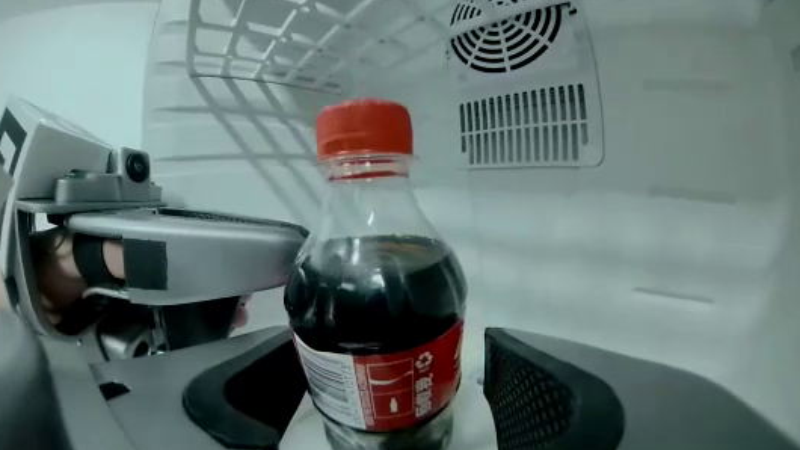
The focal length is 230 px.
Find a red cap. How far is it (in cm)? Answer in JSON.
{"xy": [356, 127], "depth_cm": 5.5}
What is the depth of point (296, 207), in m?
0.21
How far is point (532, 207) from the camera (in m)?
0.14
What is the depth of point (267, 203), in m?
0.20
